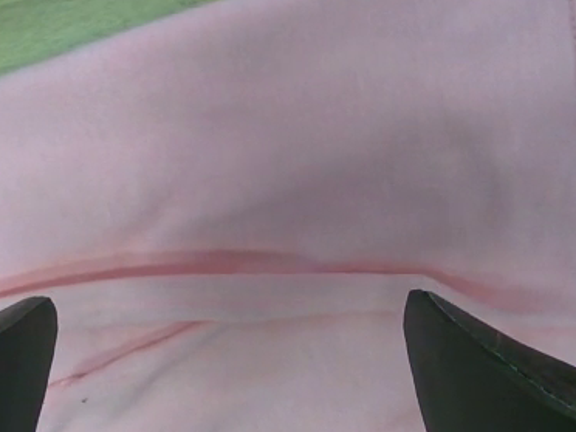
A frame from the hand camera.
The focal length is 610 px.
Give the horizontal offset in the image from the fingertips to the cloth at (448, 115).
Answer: right: 6.2 cm
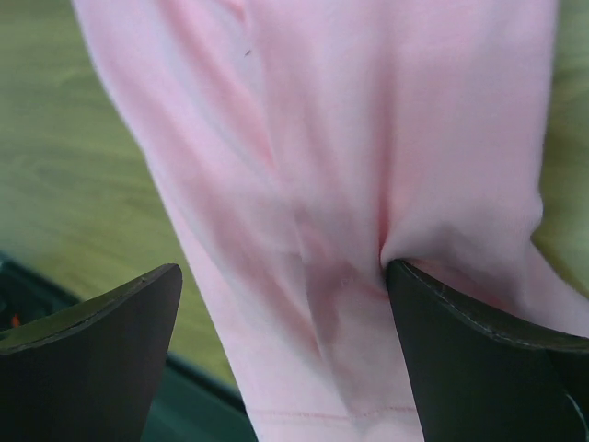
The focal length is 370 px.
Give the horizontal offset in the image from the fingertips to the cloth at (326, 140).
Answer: right: 1.7 cm
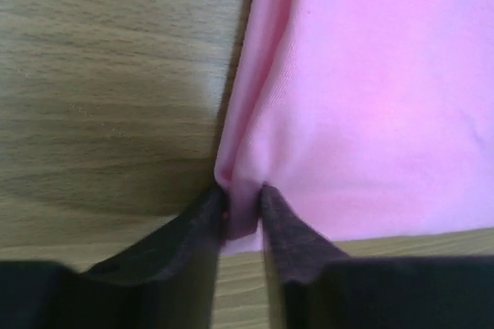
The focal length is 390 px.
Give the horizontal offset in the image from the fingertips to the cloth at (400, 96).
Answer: right: 6.3 cm
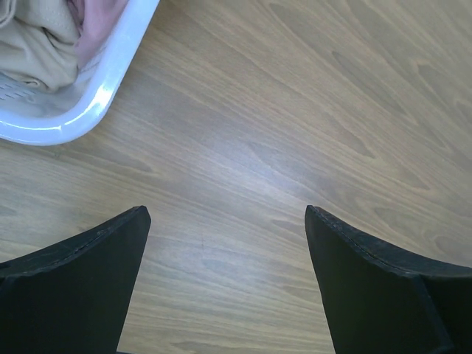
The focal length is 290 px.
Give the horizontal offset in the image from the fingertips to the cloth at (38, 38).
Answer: left: 12.8 cm
